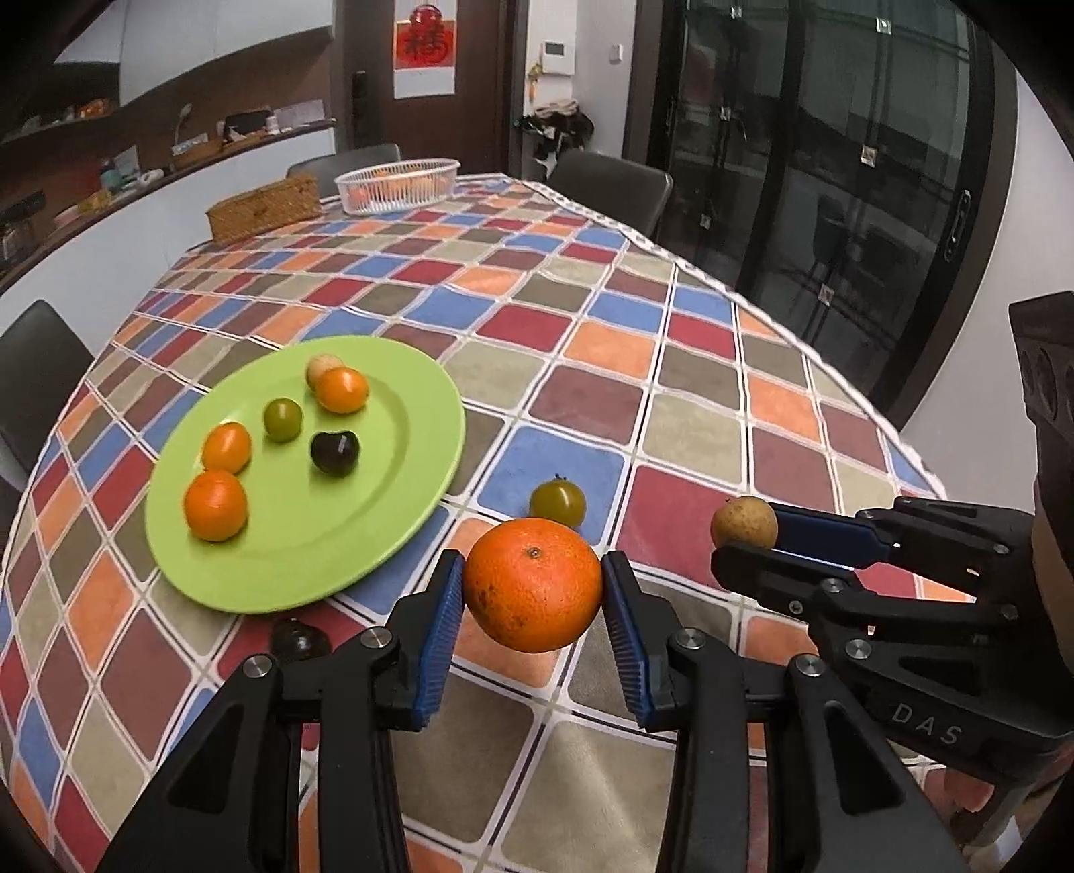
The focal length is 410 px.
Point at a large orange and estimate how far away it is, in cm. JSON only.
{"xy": [531, 577], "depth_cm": 10.4}
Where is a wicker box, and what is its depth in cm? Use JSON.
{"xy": [288, 201], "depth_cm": 62.6}
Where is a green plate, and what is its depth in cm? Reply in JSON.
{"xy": [315, 534], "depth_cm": 19.0}
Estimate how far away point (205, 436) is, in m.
0.22
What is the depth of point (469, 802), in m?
0.12
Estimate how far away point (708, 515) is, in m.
0.22
